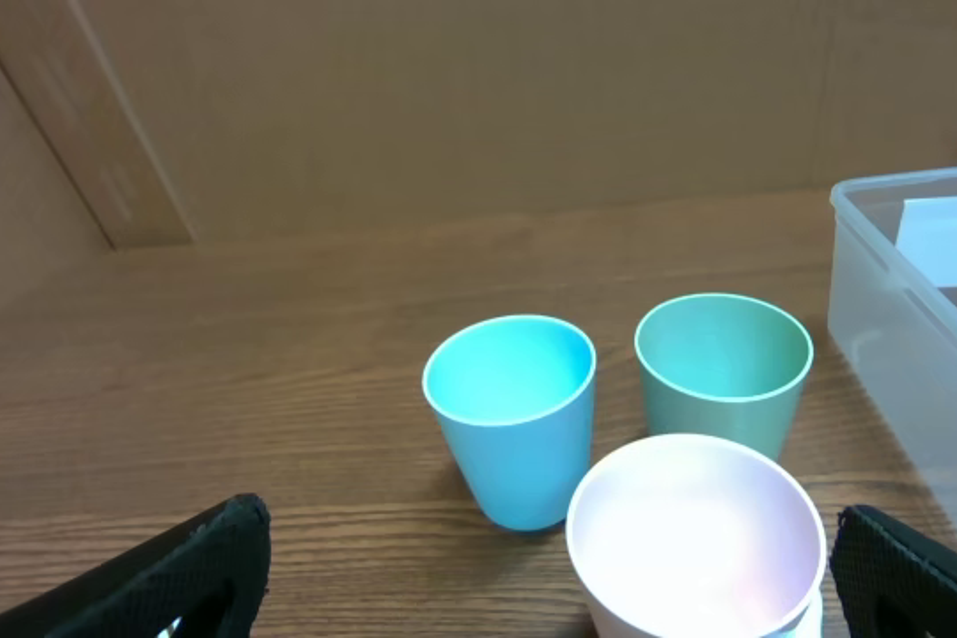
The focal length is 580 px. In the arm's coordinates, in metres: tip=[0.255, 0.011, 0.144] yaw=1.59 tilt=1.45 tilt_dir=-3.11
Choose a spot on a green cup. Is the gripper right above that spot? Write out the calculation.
Green cup: at (725, 351)
Where the gripper would land: below the image
Error right in the image ≈ 0.077 m
Error up in the image ≈ 0.177 m
Image right, in the arm's axes = (cos(yaw), sin(yaw)) = (cos(1.59), sin(1.59)) = (-0.019, 1.000)
Image up, in the arm's axes = (-sin(yaw), cos(yaw)) = (-1.000, -0.019)
Move = error right · image right + error up · image up = 0.077 · (-0.019, 1.000) + 0.177 · (-1.000, -0.019) = (-0.178, 0.074) m
New position = tip + move = (0.255, 0.011) + (-0.178, 0.074) = (0.077, 0.085) m
Distance to move = √((-0.178)² + 0.074²) = 0.193 m
Lined up (within 0.02 m)? 0.193 ≥ 0.02, so no
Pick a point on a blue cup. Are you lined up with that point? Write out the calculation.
Blue cup: at (509, 371)
Where the gripper would land: below the image
Error right in the image ≈ -0.033 m
Error up in the image ≈ 0.168 m
Image right, in the arm's axes = (cos(yaw), sin(yaw)) = (cos(1.59), sin(1.59)) = (-0.019, 1.000)
Image up, in the arm's axes = (-sin(yaw), cos(yaw)) = (-1.000, -0.019)
Move = error right · image right + error up · image up = -0.033 · (-0.019, 1.000) + 0.168 · (-1.000, -0.019) = (-0.167, -0.036) m
New position = tip + move = (0.255, 0.011) + (-0.167, -0.036) = (0.088, -0.025) m
Distance to move = √((-0.167)² + (-0.036)²) = 0.171 m
Lined up (within 0.02 m)? 0.171 ≥ 0.02, so no
